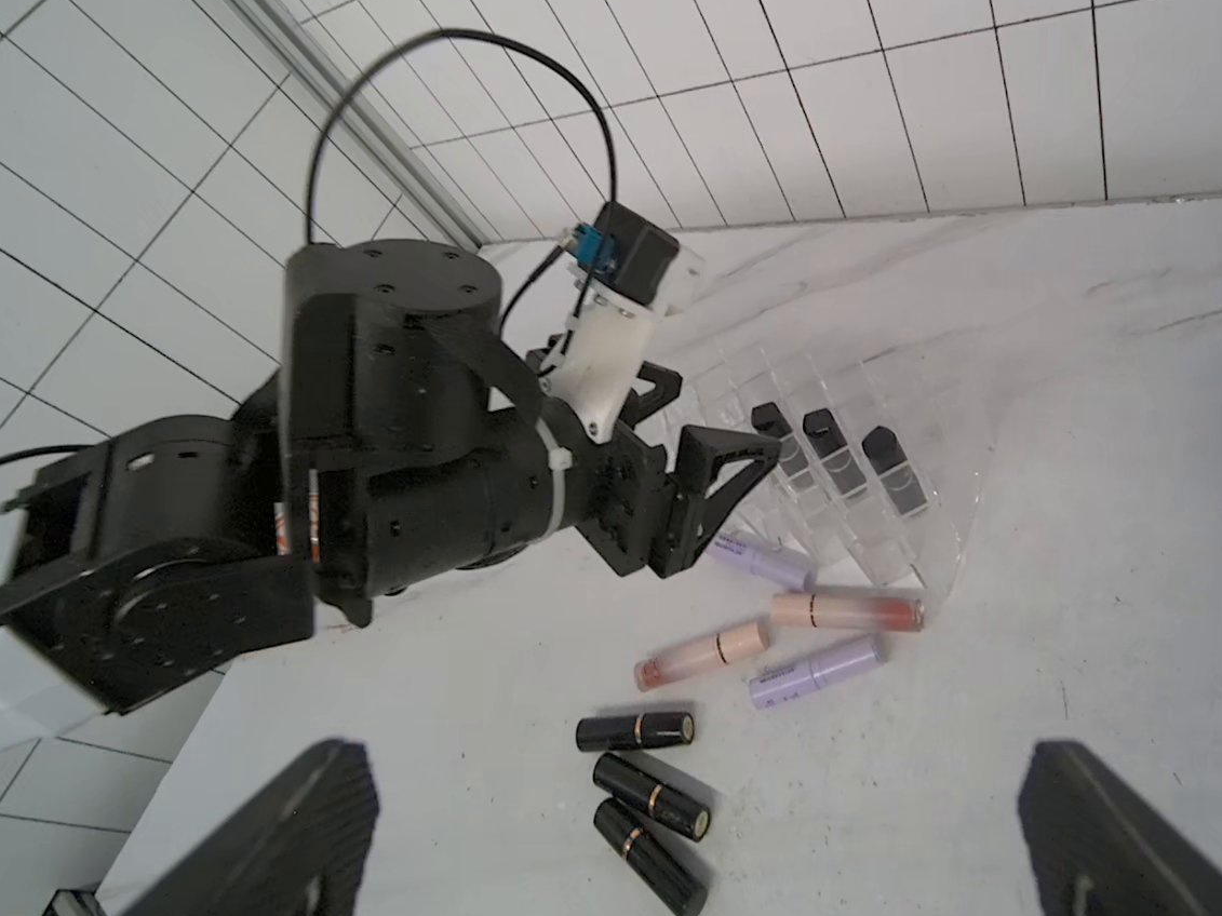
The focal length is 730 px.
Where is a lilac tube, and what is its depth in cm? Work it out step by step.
Location: (858, 655)
Edge pixels: (751, 697), (880, 647)
Size in the image = sqrt((880 - 751)^2 + (697 - 647)^2) = 138 px
True size ≈ 8.3 cm
Depth = focal length * true size / size in the image = 730 * 8.3 / 138 = 43.9 cm
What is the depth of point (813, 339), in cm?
59.0
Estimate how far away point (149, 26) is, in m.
0.68
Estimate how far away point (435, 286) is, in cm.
23.9
